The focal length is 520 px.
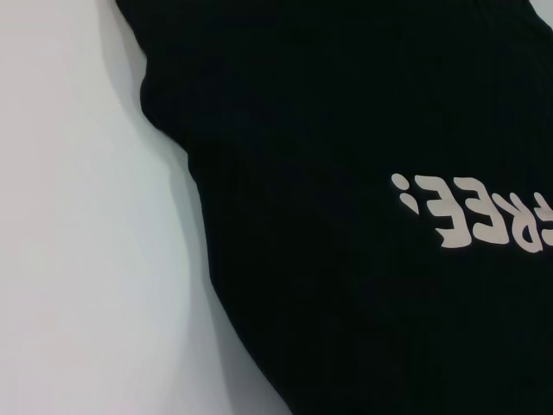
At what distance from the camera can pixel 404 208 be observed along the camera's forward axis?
1.082 feet

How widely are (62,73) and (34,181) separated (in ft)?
0.217

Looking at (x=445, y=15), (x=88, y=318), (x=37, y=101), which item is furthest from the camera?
(x=445, y=15)

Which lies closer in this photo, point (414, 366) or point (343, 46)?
point (414, 366)

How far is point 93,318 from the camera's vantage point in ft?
0.693

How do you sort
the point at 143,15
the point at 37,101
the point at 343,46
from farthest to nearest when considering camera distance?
the point at 343,46 → the point at 143,15 → the point at 37,101

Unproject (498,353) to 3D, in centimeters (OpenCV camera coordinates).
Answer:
(13.1, 8.2, 30.6)

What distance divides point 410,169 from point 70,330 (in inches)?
9.54

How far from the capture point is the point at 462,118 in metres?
0.426

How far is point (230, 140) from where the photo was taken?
281 millimetres

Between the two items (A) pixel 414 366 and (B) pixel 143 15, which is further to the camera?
(B) pixel 143 15

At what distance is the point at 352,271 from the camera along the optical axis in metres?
0.274

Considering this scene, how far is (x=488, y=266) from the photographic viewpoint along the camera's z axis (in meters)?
0.345

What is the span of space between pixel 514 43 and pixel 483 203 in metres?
0.258

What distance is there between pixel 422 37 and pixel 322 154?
0.211 m

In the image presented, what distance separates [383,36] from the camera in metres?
0.427

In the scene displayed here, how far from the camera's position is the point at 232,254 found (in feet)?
0.815

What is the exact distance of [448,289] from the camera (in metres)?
0.311

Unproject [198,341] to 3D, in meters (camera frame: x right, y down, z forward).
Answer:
(-0.031, 0.057, 0.227)

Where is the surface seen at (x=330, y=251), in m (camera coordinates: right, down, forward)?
(0.031, 0.021, 0.274)

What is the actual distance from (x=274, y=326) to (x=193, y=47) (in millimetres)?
168

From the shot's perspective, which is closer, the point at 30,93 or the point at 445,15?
the point at 30,93

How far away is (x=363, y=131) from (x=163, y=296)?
186mm
